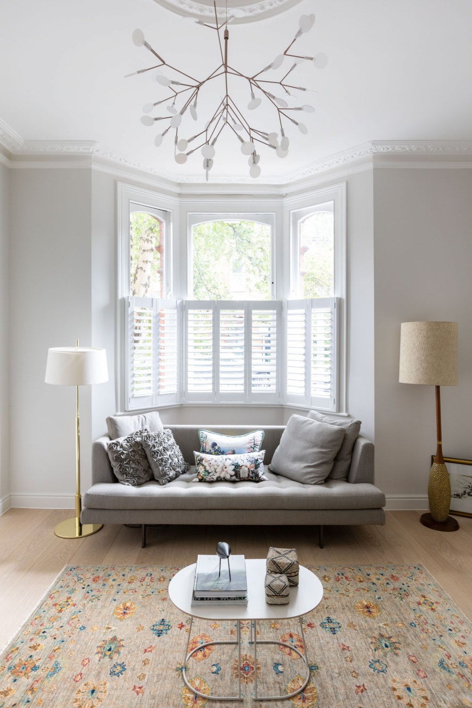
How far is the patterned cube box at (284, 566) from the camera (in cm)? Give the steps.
Edges: (290, 548), (290, 586)
True size ≈ 17.2 cm
Apparent size = 586 - 548 = 38 px
Focal length ≈ 450 px
Depth = focal length × true size / apparent size = 450 × 17.2 / 38 = 203.7 cm
